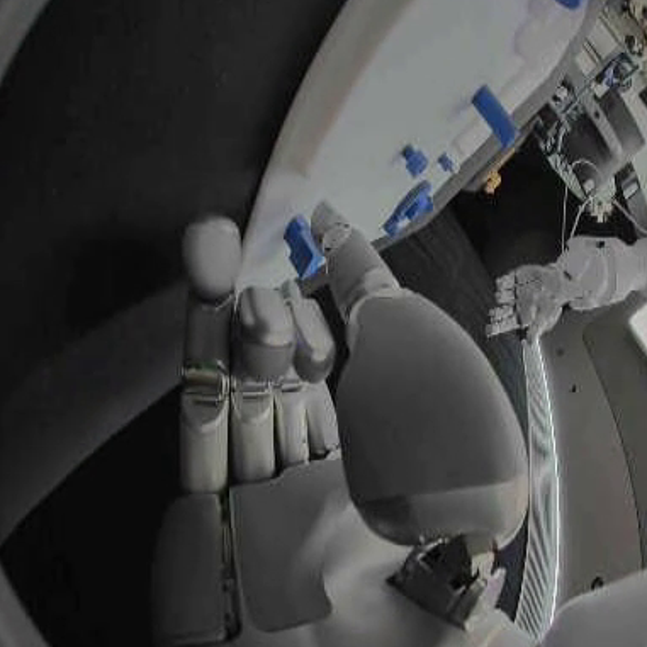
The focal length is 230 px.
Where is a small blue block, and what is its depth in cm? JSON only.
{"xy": [418, 201], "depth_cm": 26.9}
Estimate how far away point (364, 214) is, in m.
0.213
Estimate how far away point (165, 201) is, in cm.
6.3
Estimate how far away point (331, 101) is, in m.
0.065
